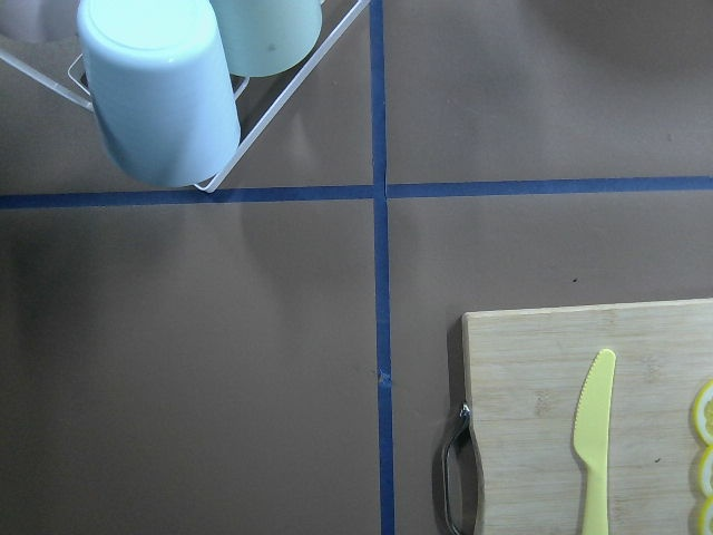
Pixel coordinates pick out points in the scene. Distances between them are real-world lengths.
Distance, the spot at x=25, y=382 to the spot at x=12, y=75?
around 0.221 meters
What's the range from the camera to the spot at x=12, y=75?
around 0.370 meters
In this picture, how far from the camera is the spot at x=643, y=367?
around 0.347 meters
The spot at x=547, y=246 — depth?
around 0.364 meters
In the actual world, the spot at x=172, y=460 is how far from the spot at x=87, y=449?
around 0.061 meters
